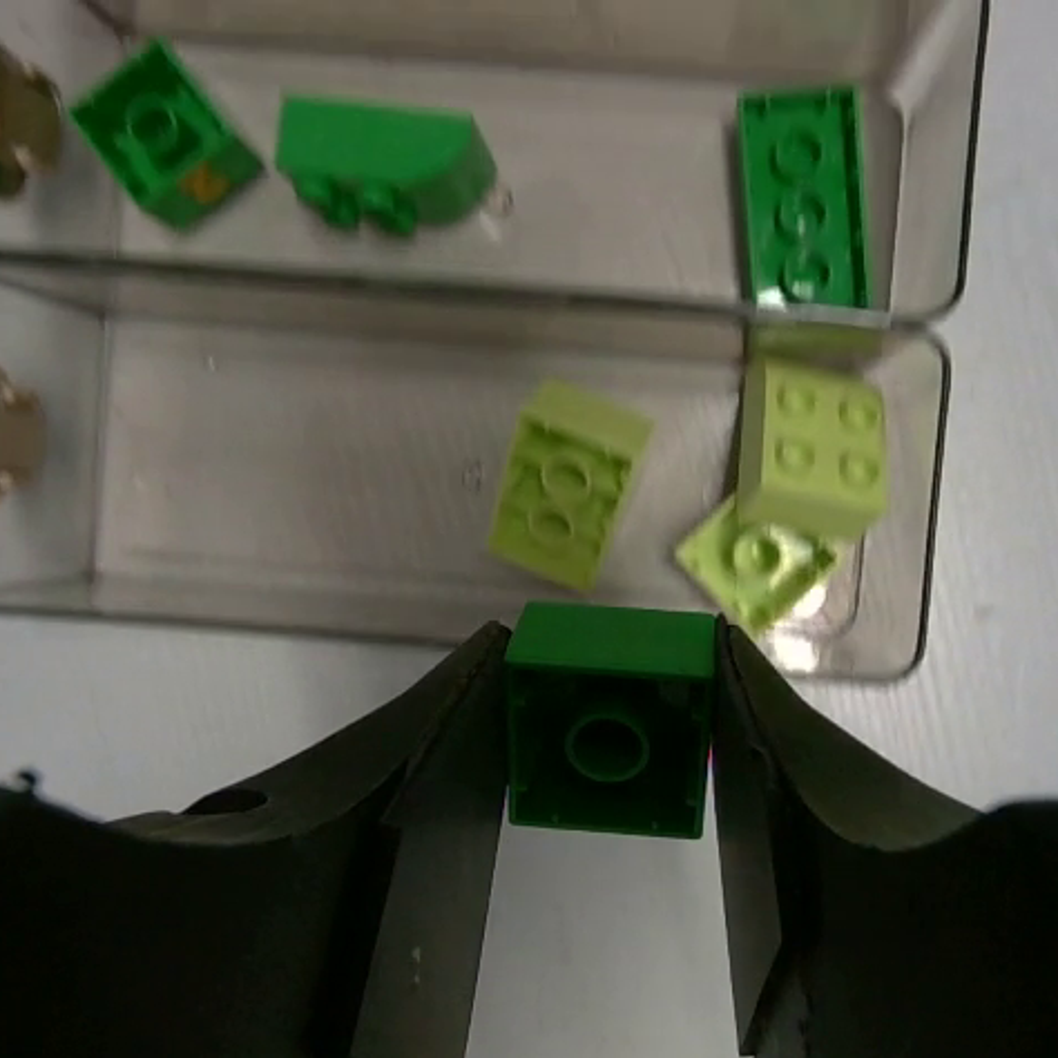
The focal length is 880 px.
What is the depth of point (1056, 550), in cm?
24.7
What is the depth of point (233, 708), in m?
0.254
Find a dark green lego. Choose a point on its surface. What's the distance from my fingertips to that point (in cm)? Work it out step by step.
Where the fingertips would meet: pixel (613, 646), depth ≈ 14.9 cm
Dark green lego: pixel (800, 135), depth ≈ 23.1 cm
Forward = object depth - fingertip depth = 23.1 - 14.9 = 8.2 cm
Right of the fingertips ≈ 4.6 cm
Down from the fingertips ≈ -12.7 cm
Total distance = sqrt(forward^2 + right^2 + down^2) = sqrt(8.2^2 + 4.6^2 + (-12.7)^2) = 15.8 cm
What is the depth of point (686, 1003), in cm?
25.5
